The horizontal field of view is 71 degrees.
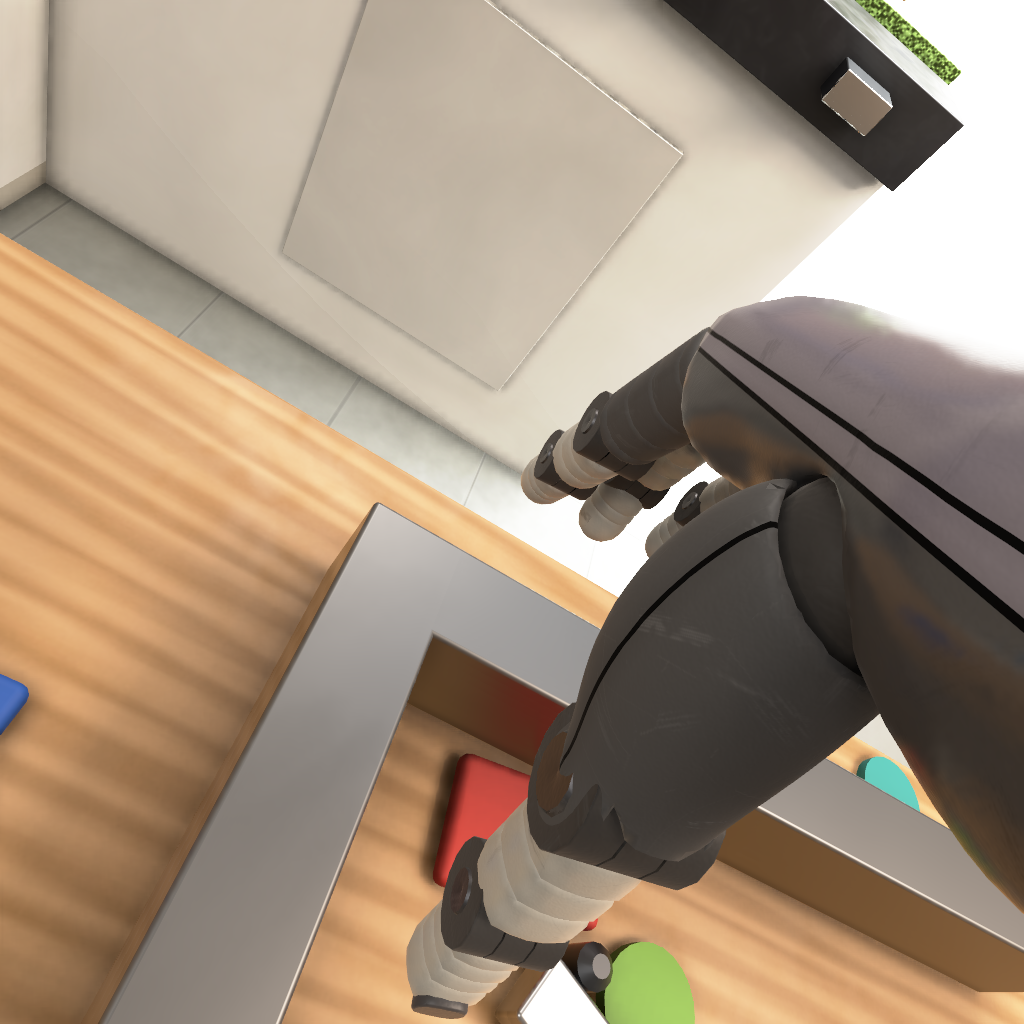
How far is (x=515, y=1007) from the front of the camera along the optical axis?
0.249 m

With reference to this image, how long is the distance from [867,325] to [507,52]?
1050 millimetres

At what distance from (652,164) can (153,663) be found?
98.5cm

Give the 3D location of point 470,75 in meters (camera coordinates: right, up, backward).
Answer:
(-0.057, 0.600, -0.990)

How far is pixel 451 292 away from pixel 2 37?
0.724m

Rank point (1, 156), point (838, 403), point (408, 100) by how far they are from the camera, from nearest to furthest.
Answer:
1. point (838, 403)
2. point (408, 100)
3. point (1, 156)

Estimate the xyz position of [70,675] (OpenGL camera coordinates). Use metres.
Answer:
(-0.150, -0.056, -0.245)

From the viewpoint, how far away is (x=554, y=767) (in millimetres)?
100

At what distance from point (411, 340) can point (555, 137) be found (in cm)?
47.0

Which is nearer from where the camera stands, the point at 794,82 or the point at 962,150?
the point at 794,82

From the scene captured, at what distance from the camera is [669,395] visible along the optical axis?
0.135m

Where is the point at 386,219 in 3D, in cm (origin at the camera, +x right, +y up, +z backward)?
(-20.6, 47.9, -118.1)

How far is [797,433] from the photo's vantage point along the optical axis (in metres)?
0.083

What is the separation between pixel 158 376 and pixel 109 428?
0.117ft

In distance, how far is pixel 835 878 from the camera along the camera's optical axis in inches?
12.47

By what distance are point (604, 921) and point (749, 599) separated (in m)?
0.274

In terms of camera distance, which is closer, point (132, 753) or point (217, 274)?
point (132, 753)

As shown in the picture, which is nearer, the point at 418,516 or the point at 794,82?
the point at 418,516

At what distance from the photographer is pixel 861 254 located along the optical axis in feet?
6.594

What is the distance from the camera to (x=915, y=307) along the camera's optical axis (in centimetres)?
207.8

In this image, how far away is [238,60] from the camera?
106.4cm

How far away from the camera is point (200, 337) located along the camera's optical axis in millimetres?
1315

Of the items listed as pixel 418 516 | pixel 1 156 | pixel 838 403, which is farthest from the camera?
pixel 1 156
